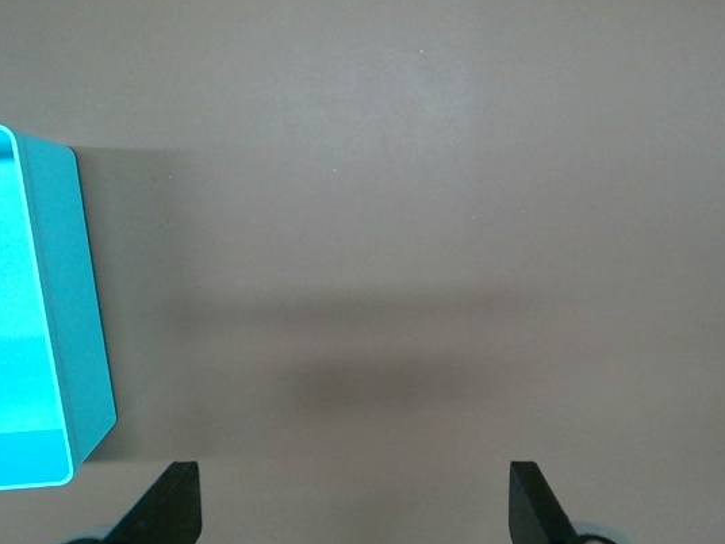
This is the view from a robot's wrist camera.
| pixel x=141, y=169 depth estimate | 22 inches. |
| viewer distance to pixel x=169, y=159 | 21 inches. |
| pixel x=227, y=137 distance from lens | 21 inches. |
| real distance pixel x=227, y=137 to pixel x=660, y=260 | 19 inches. |
| est. distance pixel x=679, y=295 to pixel x=141, y=169 | 23 inches. |
| pixel x=660, y=260 distance from lens | 22 inches. |
| pixel x=679, y=295 camera distance | 22 inches. |
